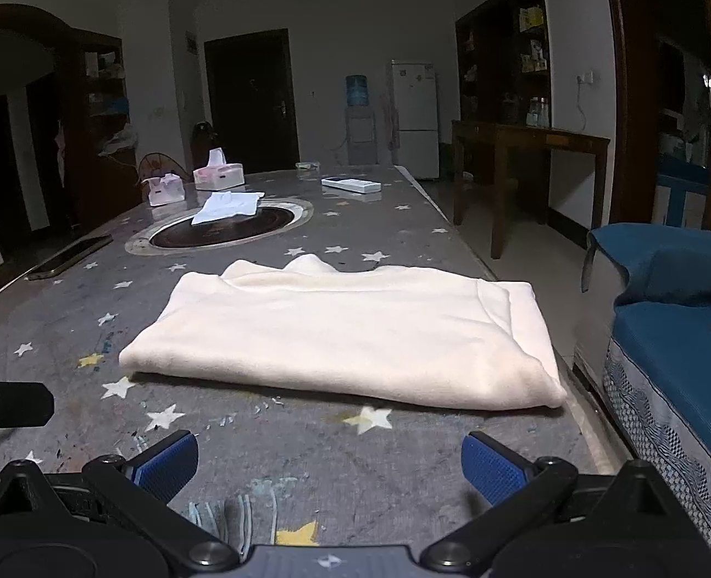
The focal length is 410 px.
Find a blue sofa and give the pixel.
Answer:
(687, 351)

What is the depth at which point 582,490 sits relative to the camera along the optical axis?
7.7 cm

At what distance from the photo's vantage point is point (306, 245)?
1.591ft

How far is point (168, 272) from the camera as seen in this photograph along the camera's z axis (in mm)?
437

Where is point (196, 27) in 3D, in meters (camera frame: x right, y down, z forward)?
(-1.868, -3.312, 4.027)

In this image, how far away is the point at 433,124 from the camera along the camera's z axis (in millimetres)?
4390

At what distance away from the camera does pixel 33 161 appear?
3.62 metres

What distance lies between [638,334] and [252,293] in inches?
37.20

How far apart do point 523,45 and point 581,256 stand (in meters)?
2.01

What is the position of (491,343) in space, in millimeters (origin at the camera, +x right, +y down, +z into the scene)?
(79, 30, 225)

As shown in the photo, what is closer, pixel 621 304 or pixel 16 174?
pixel 621 304

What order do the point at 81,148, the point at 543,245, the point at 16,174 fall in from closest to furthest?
the point at 543,245 < the point at 81,148 < the point at 16,174

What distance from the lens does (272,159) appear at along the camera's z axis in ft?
15.89

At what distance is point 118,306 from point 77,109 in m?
3.86

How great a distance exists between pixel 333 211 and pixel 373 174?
37.3cm

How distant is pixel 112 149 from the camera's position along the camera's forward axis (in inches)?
136.03

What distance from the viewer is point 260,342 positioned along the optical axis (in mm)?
237

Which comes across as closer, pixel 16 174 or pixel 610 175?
pixel 610 175
